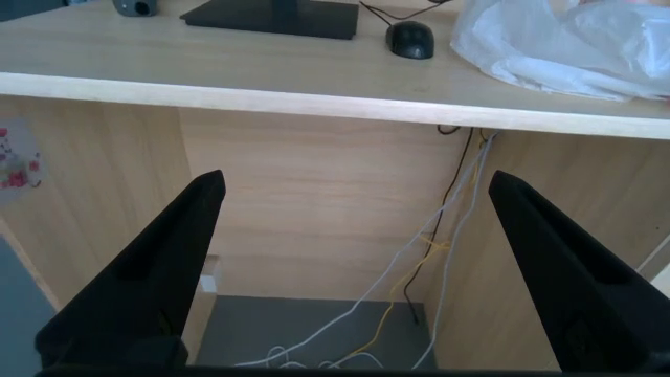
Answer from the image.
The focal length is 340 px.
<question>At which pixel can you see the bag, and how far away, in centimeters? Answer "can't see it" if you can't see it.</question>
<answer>(566,47), 34 centimeters</answer>
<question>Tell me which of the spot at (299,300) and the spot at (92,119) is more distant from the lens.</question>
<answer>spot at (299,300)</answer>
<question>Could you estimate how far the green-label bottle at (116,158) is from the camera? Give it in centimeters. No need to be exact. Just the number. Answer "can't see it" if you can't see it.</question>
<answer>can't see it</answer>
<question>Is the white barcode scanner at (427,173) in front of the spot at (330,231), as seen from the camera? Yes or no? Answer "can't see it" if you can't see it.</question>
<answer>can't see it</answer>
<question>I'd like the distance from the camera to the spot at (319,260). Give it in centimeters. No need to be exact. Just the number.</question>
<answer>117</answer>
